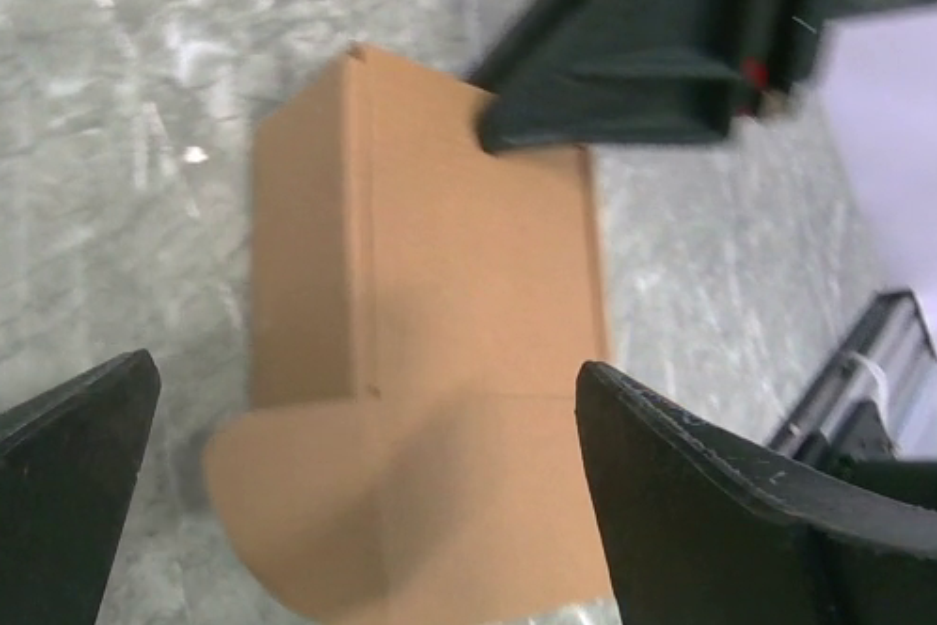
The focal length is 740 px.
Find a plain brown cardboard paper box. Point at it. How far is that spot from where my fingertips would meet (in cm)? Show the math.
Where the fingertips would meet: at (361, 375), depth ≈ 14.9 cm
Plain brown cardboard paper box: at (399, 494), depth ≈ 18.2 cm
Ahead = object depth - fingertip depth = 18.2 - 14.9 = 3.3 cm
Right of the fingertips ≈ 0.8 cm
Down from the fingertips ≈ 3.3 cm
Straight-line distance = sqrt(ahead^2 + right^2 + down^2) = sqrt(3.3^2 + 0.8^2 + 3.3^2) = 4.7 cm
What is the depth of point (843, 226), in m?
0.604
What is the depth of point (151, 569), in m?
0.207
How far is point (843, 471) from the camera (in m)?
0.473
